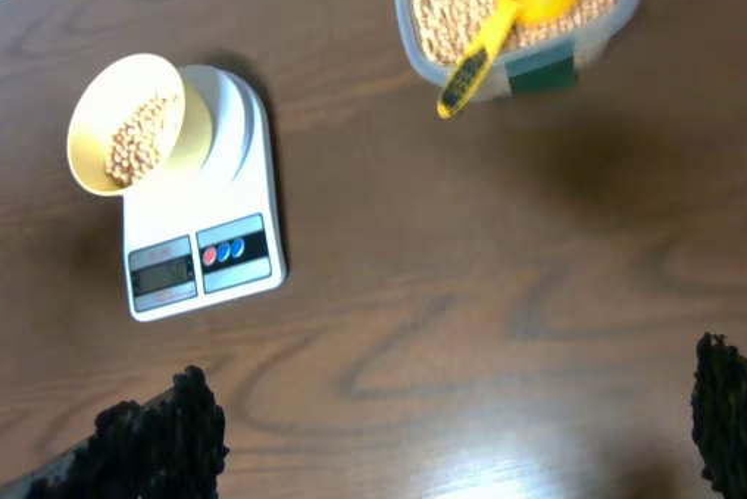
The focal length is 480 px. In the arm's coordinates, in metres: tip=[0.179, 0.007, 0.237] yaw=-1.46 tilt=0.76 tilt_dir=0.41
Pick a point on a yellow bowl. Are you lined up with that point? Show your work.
Yellow bowl: pixel (140, 77)
Spot straight below the gripper: (539, 383)
Error right in the image: about -0.311 m
Error up in the image: about 0.242 m
Image right, in the arm's axes = (cos(yaw), sin(yaw)) = (cos(-1.46), sin(-1.46)) = (0.111, -0.994)
Image up, in the arm's axes = (-sin(yaw), cos(yaw)) = (0.994, 0.111)
Move = error right * image right + error up * image up = -0.311 * (0.111, -0.994) + 0.242 * (0.994, 0.111) = (0.206, 0.336) m
Goal = tip + move = (0.179, 0.007) + (0.206, 0.336) = (0.385, 0.343) m
Length of the move = sqrt(0.206^2 + 0.336^2) = 0.394 m
Lined up (within 0.02 m)? 0.394 >= 0.02, so no
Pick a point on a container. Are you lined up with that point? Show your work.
Container: pixel (538, 66)
Spot straight below the gripper: (539, 383)
Error right in the image: about 0.015 m
Error up in the image: about 0.196 m
Image right, in the arm's axes = (cos(yaw), sin(yaw)) = (cos(-1.46), sin(-1.46)) = (0.111, -0.994)
Image up, in the arm's axes = (-sin(yaw), cos(yaw)) = (0.994, 0.111)
Move = error right * image right + error up * image up = 0.015 * (0.111, -0.994) + 0.196 * (0.994, 0.111) = (0.196, 0.007) m
Goal = tip + move = (0.179, 0.007) + (0.196, 0.007) = (0.375, 0.014) m
Length of the move = sqrt(0.196^2 + 0.007^2) = 0.196 m
Lined up (within 0.02 m)? 0.196 >= 0.02, so no
